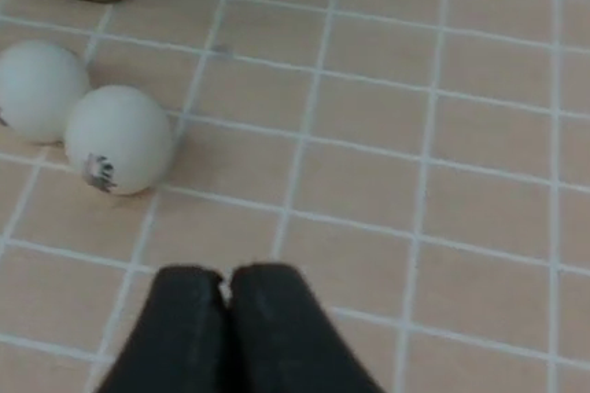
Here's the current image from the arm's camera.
Is the ball located at 120,140's width bigger than 3.2 in? Answer yes or no. No
